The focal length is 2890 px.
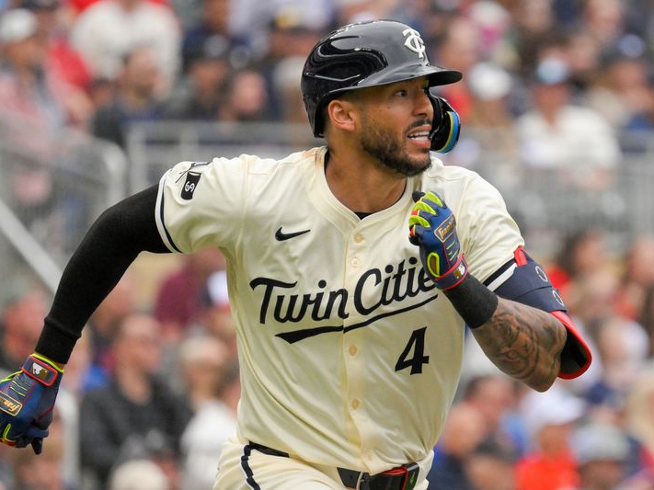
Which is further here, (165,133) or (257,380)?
(165,133)

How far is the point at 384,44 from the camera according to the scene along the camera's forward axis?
9.12m

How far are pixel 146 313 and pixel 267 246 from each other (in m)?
9.11

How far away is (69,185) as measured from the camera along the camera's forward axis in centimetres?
1806

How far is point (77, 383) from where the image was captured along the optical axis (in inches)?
661

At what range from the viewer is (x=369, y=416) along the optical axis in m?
9.27

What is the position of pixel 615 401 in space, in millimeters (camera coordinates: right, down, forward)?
(1908, 1033, 19100)

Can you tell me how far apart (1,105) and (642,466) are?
15.6 feet

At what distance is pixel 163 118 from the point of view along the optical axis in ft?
70.1

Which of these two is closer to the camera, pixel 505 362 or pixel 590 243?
pixel 505 362

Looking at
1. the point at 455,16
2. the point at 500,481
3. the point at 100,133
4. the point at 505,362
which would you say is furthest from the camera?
the point at 455,16

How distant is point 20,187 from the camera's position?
17.2 meters

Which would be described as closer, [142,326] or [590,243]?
[142,326]

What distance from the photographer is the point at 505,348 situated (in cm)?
865

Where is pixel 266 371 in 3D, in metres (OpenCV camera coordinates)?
(-0.20, 0.41, 9.44)

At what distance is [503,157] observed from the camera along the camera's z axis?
72.4ft

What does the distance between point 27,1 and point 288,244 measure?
11.8 m

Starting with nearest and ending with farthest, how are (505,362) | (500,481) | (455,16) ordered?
(505,362) < (500,481) < (455,16)

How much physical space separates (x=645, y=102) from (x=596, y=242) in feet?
14.1

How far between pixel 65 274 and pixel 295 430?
3.12 feet

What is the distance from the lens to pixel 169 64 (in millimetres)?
22663

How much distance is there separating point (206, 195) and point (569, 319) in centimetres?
122

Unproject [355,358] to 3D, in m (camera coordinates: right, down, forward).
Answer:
(0.09, 0.36, 9.18)
